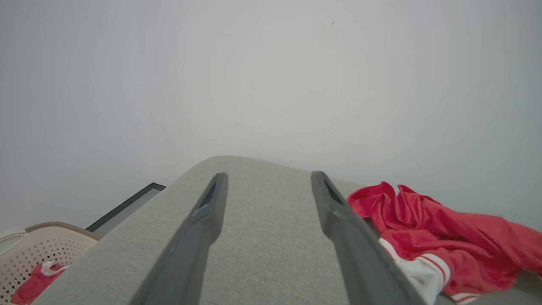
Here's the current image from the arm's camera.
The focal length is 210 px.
Question: What depth does the camera see the spot at pixel (427, 245) at? Measure in centimeters.
Answer: 25.9 cm

Question: So how far away from us is the spot at pixel (289, 253) in this picture? Measure in centimeters.
Answer: 28.5 cm

Question: camera to the spot at pixel (82, 136) distance pls
Measure in centimeters.
Answer: 59.3 cm

Question: Which is closer to the camera if you compare the spot at pixel (292, 254) and the spot at pixel (211, 36)?
Answer: The spot at pixel (292, 254)

